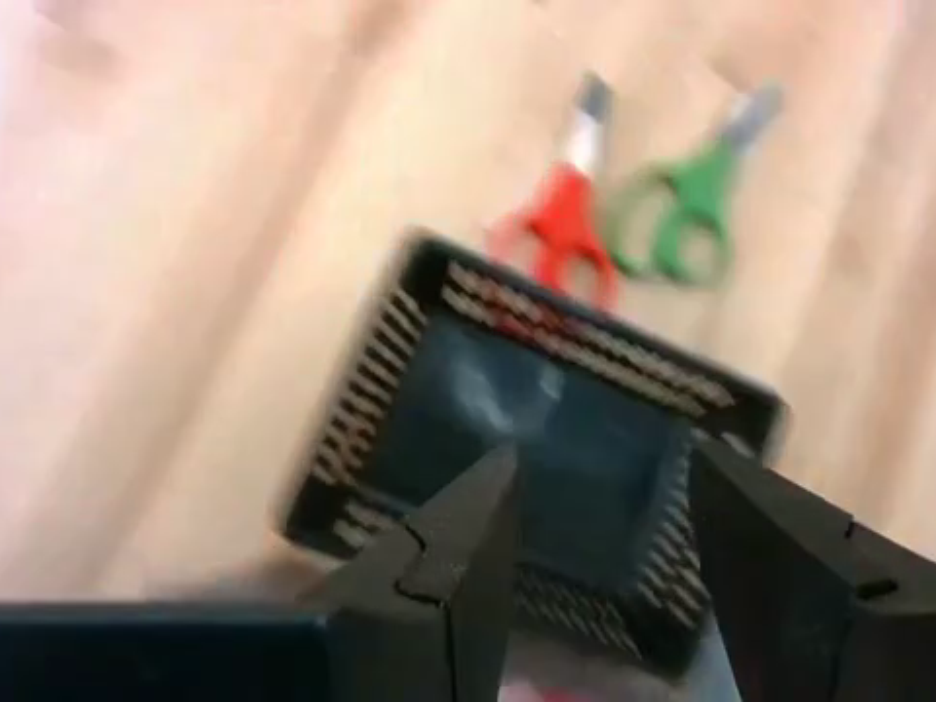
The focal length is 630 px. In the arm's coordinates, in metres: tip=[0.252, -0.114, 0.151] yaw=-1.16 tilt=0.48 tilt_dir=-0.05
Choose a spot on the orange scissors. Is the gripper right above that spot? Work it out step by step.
Orange scissors: at (554, 217)
Going straight down, the gripper lands at: (488, 433)
Offset right in the image ≈ 0.028 m
Offset up in the image ≈ 0.095 m
Image right, in the arm's axes = (cos(yaw), sin(yaw)) = (cos(-1.16), sin(-1.16)) = (0.399, -0.917)
Image up, in the arm's axes = (-sin(yaw), cos(yaw)) = (0.917, 0.399)
Move = offset right × image right + offset up × image up = 0.028 × (0.399, -0.917) + 0.095 × (0.917, 0.399) = (0.098, 0.012) m
Goal = tip + move = (0.252, -0.114) + (0.098, 0.012) = (0.350, -0.102) m
Length of the move = √(0.098² + 0.012²) = 0.099 m
Lined up (within 0.02 m)? 0.099 ≥ 0.02, so no
